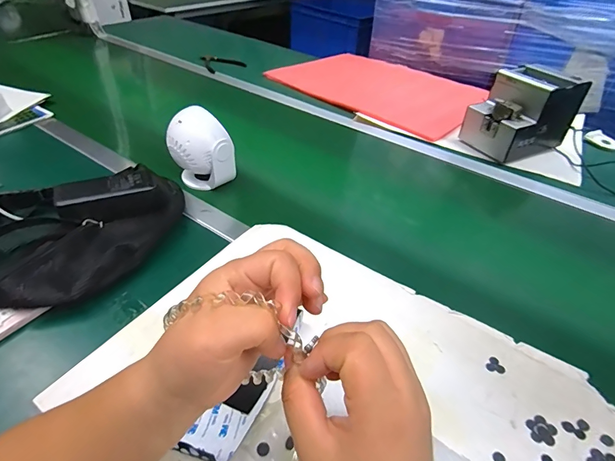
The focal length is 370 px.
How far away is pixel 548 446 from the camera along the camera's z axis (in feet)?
1.14

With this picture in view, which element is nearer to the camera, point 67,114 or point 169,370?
point 169,370

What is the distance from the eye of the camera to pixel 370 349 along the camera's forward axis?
17.1 centimetres

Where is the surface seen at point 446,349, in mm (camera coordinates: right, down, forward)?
(156, 134, 420)

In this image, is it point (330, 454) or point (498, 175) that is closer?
point (330, 454)

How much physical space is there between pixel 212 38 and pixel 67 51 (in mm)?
490

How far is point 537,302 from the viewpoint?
1035 millimetres

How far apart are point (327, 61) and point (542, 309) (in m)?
0.95

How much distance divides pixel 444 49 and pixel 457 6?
0.11m

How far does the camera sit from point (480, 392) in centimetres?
38.7

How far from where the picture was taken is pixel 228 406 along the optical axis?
0.35 metres

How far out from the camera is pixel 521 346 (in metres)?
0.42

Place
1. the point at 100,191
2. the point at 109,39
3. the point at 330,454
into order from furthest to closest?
the point at 109,39 → the point at 100,191 → the point at 330,454

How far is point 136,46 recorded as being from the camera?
1297mm

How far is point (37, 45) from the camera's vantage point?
1.27 metres

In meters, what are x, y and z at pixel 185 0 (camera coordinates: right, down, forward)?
(-0.621, -1.174, 1.905)

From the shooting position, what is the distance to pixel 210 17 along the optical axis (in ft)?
6.27

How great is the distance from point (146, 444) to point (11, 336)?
0.29 m

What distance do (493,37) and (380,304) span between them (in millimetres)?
925

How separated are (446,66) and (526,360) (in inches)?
37.70

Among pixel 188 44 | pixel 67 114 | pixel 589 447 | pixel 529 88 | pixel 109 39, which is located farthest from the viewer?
pixel 188 44

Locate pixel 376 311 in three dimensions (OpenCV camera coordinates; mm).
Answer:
(83, 98, 450)

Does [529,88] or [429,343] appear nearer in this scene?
[429,343]
